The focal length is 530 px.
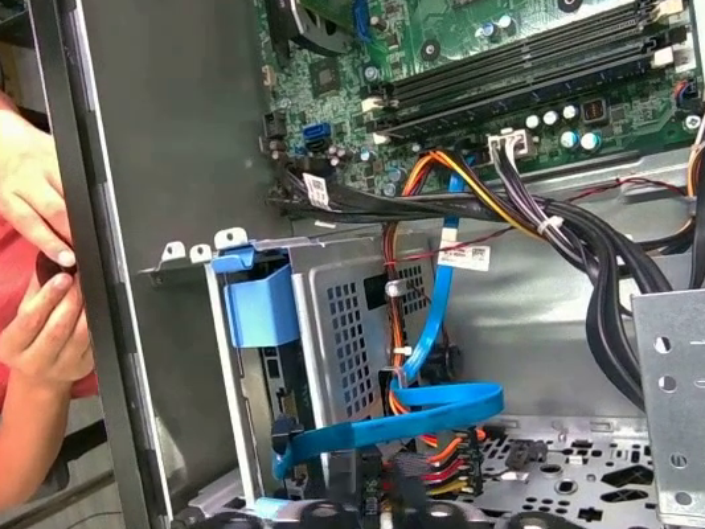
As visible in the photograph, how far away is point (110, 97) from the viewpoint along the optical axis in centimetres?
23.5

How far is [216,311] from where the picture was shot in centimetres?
22.1

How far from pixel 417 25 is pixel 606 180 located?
5.43 inches

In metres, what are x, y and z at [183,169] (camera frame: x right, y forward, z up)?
(-0.091, 0.279, 0.050)

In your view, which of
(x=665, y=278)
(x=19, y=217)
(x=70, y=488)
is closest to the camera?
(x=665, y=278)

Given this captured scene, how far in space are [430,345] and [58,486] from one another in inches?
26.34

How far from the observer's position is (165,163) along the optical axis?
0.870ft

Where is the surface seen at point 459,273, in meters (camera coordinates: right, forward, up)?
(0.066, 0.328, -0.005)

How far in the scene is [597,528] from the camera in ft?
0.684

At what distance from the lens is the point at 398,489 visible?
0.433ft

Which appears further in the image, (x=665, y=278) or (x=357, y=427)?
(x=665, y=278)

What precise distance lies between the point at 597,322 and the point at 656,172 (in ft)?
0.385

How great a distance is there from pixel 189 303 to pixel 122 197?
0.072 m

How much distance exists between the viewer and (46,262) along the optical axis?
46.0 cm

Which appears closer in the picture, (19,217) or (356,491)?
(356,491)

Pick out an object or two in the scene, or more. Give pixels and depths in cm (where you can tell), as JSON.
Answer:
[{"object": "blue bracket", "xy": [259, 303], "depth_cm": 20.4}, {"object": "blue data cable", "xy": [447, 407]}]

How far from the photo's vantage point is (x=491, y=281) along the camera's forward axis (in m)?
0.319

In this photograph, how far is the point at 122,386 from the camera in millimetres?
228
